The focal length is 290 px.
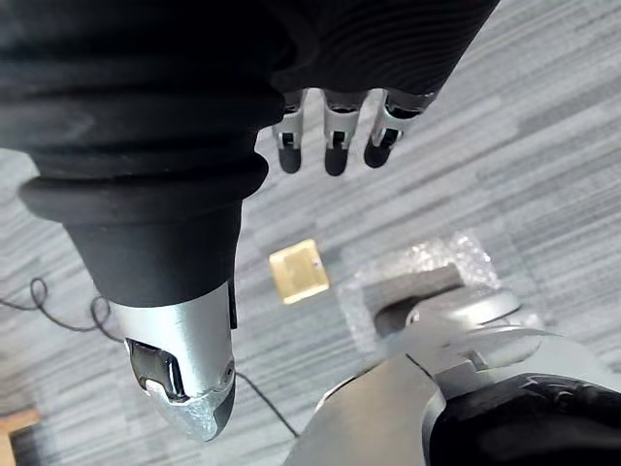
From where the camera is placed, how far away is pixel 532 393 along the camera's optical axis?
12.7 cm

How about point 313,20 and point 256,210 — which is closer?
point 313,20

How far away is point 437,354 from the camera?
0.532 feet

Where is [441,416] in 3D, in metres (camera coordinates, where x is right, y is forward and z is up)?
(0.062, 0.131, -0.077)

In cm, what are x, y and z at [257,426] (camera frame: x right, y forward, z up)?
(-9.6, 60.2, -37.7)

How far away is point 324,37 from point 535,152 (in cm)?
64.6

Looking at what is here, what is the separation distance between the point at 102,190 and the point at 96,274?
0.03 metres

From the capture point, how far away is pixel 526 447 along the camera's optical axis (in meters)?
0.12

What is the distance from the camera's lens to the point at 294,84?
0.09m

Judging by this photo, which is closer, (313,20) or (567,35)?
(313,20)

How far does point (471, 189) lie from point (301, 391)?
1.683 ft

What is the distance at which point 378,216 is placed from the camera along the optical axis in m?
0.59

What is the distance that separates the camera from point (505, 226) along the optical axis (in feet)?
1.76

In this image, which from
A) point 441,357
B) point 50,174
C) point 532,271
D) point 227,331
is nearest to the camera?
point 50,174

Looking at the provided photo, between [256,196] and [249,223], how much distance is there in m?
0.07

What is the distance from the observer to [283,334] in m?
0.61

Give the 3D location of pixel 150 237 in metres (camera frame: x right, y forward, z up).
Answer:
(-0.029, 0.055, 0.001)

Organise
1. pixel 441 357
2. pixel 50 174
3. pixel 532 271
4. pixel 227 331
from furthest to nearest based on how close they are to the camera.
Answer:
pixel 532 271 > pixel 441 357 > pixel 227 331 > pixel 50 174

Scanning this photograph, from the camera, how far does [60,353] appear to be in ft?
2.56

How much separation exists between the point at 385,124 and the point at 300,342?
527 millimetres

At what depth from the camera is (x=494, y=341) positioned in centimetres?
15.2

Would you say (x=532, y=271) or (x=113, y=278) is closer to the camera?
(x=113, y=278)

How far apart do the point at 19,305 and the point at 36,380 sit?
229 mm
